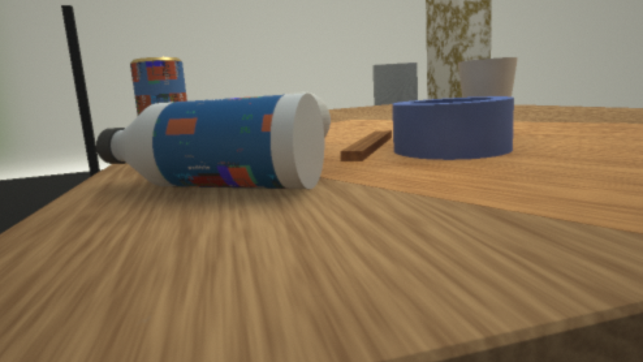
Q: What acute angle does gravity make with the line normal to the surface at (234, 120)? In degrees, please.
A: 55
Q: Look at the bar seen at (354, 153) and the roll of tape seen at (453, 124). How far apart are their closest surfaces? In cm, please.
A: 1.8
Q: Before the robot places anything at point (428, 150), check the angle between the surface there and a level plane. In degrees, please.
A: 90
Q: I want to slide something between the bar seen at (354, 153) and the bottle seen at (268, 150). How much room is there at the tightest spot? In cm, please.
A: 6.5
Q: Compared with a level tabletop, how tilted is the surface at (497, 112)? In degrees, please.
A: 90
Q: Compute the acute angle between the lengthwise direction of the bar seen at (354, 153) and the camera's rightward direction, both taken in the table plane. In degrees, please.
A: 70
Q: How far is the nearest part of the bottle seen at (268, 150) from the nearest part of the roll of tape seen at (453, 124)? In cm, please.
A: 9.8
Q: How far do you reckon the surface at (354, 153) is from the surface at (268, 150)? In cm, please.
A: 13.2
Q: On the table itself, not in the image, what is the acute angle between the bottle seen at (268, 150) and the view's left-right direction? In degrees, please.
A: 17
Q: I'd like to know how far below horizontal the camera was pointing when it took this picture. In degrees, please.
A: 13
